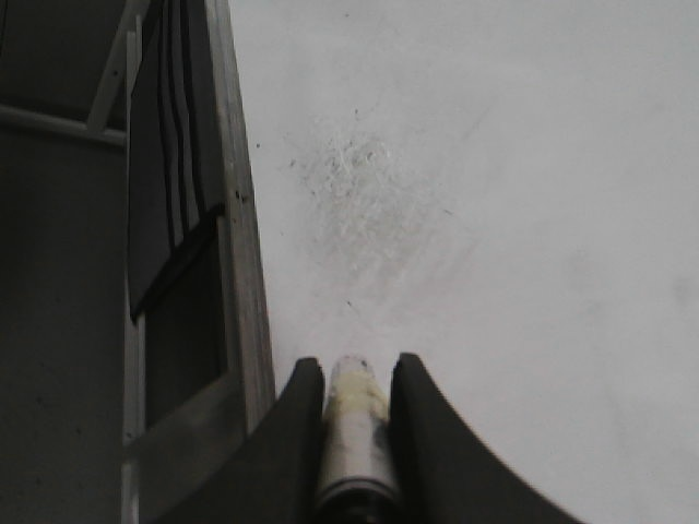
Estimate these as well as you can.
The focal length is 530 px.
the spot at <625, 385>/the spot at <1, 430> farther from lens = spot at <1, 430>
the spot at <19, 429> → the spot at <625, 385> length (cm) = 110.3
the spot at <341, 320> depth (cm) = 31.1
